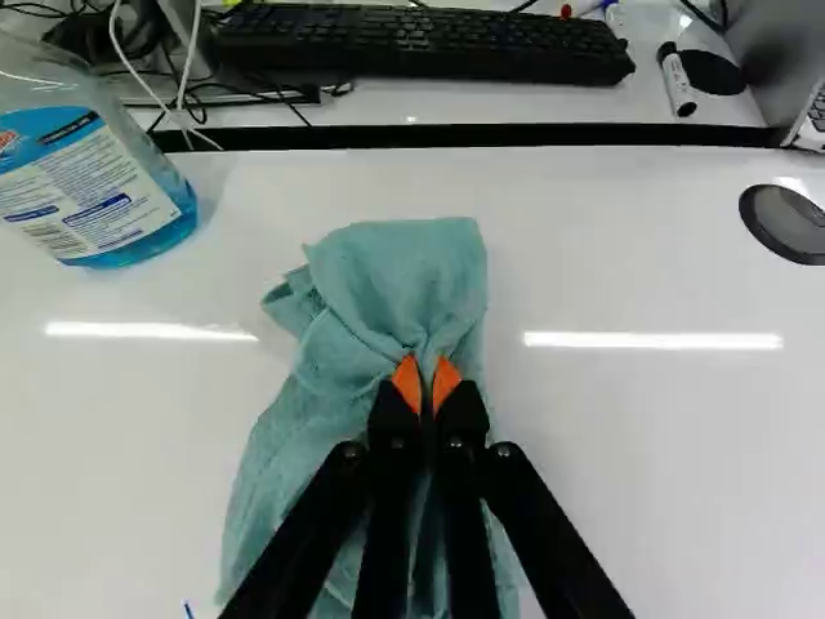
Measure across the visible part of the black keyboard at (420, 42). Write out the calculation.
Real size ≈ 43.2 cm
Endpoints: (217, 35), (625, 50)
Size in pixels = sqrt((625 - 217)^2 + (50 - 35)^2) = 408 px
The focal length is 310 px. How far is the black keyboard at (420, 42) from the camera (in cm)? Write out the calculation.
Depth = focal length * real size / size in pixels = 310 * 43.2 / 408 = 32.8 cm
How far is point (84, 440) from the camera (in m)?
0.191
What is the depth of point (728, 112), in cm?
31.8
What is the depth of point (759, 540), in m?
0.169
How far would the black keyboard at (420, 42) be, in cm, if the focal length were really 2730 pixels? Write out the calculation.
Depth = focal length * real size / size in pixels = 2730 * 43.2 / 408 = 289.1 cm
